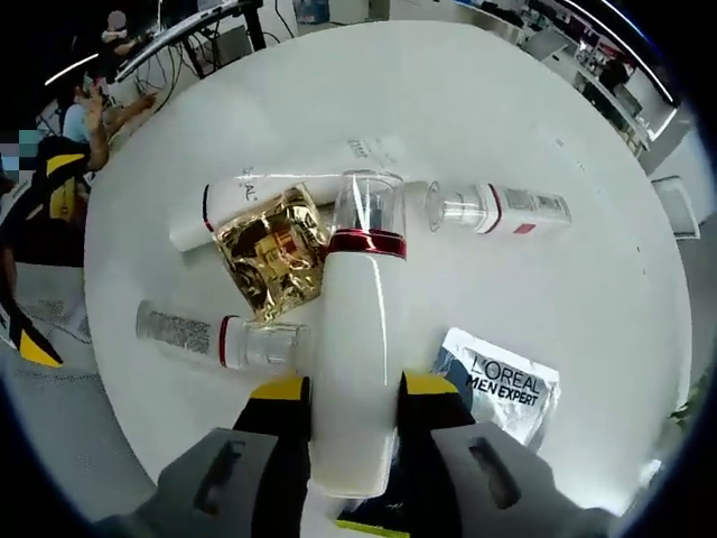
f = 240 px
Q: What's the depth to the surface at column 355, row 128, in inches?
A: 7.2
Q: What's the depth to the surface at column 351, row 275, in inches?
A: 4.0
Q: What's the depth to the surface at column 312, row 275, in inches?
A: 5.3
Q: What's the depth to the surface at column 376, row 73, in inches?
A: 8.6
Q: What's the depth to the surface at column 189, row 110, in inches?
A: 8.6
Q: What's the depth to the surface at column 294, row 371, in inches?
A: 4.2
